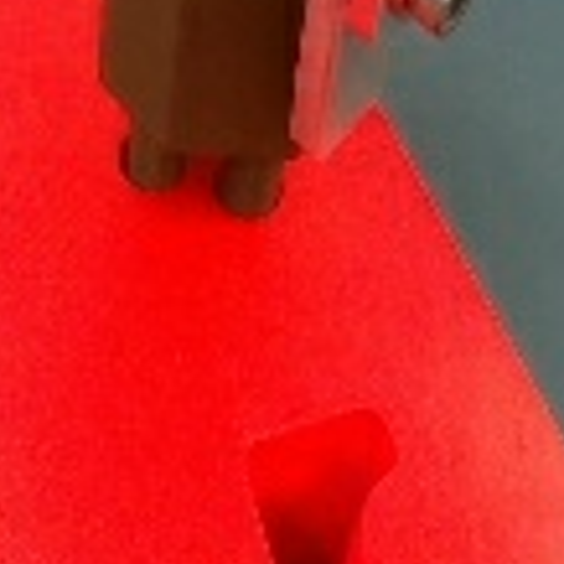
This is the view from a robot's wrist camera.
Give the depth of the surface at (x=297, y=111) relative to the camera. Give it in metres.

0.128 metres

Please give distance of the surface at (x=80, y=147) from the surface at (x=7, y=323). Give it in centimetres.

3.7 centimetres

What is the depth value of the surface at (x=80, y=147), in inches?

6.6 inches

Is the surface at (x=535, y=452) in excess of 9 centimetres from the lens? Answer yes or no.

yes

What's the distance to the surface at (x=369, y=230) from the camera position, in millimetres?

169 millimetres

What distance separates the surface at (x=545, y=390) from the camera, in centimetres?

22.3 centimetres

